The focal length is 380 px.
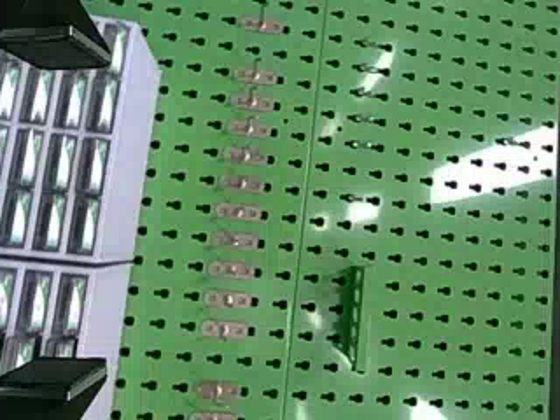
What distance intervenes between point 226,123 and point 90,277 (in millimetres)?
339

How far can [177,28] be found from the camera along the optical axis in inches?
26.99

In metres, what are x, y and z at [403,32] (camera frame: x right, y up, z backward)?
(0.239, 0.345, -0.722)

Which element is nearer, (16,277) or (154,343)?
(16,277)

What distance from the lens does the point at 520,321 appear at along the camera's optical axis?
2.239 ft

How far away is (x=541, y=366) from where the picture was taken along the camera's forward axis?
0.68 metres

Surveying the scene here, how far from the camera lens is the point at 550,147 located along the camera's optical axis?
731 mm

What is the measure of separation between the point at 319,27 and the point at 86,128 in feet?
1.49

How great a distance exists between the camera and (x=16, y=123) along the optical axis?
1.635ft

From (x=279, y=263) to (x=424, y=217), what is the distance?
0.28 metres

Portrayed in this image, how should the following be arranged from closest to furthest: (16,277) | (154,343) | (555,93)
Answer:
(16,277) < (154,343) < (555,93)

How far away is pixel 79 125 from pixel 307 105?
0.37 metres

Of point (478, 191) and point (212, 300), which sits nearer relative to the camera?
point (212, 300)

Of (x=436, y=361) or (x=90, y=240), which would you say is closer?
(x=90, y=240)

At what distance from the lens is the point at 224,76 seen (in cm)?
69.9

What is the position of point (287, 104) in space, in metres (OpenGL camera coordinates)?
(0.015, 0.192, -0.688)

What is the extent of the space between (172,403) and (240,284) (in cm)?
22.0

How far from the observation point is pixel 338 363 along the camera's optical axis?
64.8 cm

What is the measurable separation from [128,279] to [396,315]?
18.52 inches

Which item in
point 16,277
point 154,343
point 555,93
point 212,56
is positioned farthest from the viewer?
point 555,93

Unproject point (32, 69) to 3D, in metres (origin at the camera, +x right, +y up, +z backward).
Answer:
(-0.323, 0.184, -0.504)

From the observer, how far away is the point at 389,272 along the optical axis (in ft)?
2.20

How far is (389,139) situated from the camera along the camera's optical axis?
698mm
